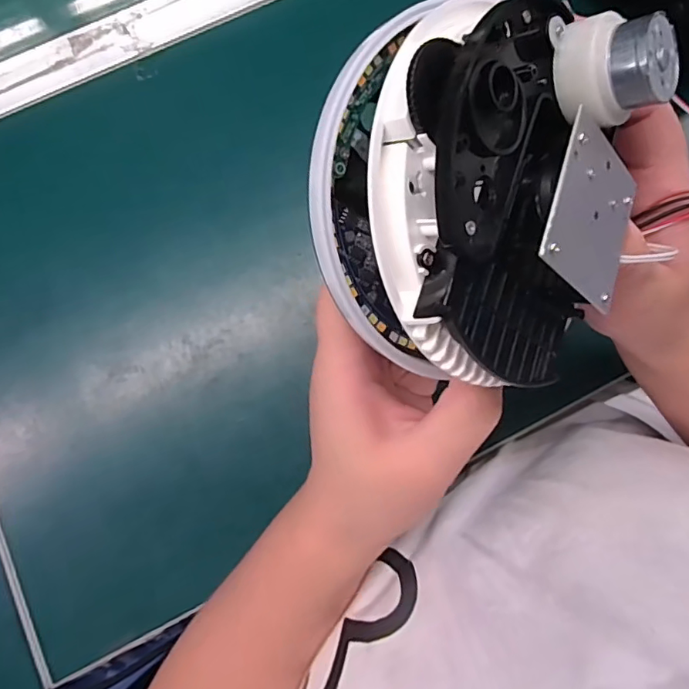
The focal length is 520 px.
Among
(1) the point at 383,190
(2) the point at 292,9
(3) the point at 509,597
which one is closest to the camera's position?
(1) the point at 383,190

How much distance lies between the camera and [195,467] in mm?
352

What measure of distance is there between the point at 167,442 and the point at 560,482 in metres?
0.236

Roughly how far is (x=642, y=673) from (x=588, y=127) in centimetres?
19.3

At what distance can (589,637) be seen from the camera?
0.212 m

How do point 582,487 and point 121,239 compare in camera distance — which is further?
point 121,239

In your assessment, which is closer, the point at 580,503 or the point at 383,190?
the point at 383,190

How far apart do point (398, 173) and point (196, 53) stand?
0.307 metres

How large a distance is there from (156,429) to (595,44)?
32.3 centimetres

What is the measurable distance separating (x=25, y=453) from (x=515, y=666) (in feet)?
1.002

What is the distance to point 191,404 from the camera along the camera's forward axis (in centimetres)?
35.1

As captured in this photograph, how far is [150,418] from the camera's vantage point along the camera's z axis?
35.5 centimetres

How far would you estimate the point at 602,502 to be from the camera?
0.807 feet

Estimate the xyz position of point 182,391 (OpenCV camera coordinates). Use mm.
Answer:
(-101, 26, 352)

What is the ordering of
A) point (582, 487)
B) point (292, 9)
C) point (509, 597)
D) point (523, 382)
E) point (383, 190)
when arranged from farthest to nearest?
point (292, 9) → point (582, 487) → point (509, 597) → point (523, 382) → point (383, 190)

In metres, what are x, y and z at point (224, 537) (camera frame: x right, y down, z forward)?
(-0.071, 0.114, 0.350)

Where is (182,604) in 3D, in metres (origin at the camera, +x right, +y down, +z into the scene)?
(-0.094, 0.150, 0.350)

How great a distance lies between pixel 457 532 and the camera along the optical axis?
0.267 meters

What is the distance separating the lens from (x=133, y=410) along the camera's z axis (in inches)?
13.99

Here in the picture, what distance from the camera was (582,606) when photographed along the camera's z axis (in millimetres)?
220

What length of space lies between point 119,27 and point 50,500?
0.323 meters

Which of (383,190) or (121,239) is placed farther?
(121,239)

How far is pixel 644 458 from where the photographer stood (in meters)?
0.252
